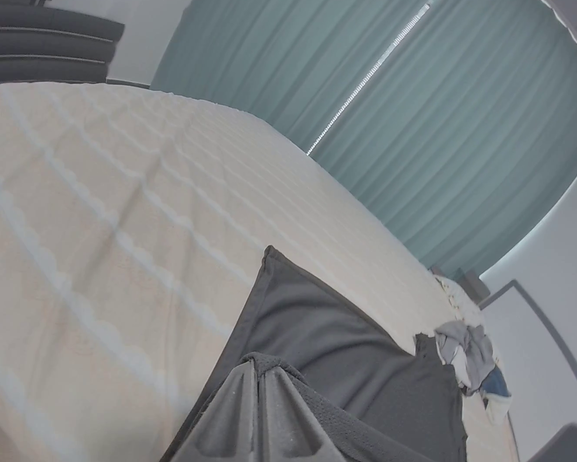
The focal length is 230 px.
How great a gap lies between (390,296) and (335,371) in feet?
1.247

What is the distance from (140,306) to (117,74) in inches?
88.93

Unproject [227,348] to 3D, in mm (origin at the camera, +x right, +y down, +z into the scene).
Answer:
(-52, 104, 180)

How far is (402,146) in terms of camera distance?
1481 millimetres

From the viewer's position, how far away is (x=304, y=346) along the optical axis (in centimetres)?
23.6

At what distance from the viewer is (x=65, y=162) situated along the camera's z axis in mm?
184

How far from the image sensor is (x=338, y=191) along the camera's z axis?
1.106 m

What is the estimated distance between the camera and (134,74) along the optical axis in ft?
4.954

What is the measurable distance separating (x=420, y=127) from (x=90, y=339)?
1832 millimetres

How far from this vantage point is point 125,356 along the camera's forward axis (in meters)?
0.119

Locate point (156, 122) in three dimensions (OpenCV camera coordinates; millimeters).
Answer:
(-265, -234, 402)

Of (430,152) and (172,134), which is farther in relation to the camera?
(430,152)

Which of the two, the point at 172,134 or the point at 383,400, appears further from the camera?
the point at 172,134

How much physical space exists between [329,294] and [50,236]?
1.174 ft

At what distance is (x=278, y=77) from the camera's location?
4.995 ft

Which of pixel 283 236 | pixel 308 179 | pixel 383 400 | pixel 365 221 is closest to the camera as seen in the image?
pixel 383 400

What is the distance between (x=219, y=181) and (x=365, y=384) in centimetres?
38.8

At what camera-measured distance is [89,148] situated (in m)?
0.226

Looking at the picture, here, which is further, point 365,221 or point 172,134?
point 365,221

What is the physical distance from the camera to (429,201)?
1.546 meters

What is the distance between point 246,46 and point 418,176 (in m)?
1.590

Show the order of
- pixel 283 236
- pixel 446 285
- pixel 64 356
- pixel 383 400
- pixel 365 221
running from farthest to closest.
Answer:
pixel 446 285 → pixel 365 221 → pixel 283 236 → pixel 383 400 → pixel 64 356

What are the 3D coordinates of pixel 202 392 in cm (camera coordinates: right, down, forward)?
(-6.2, 12.1, 13.7)
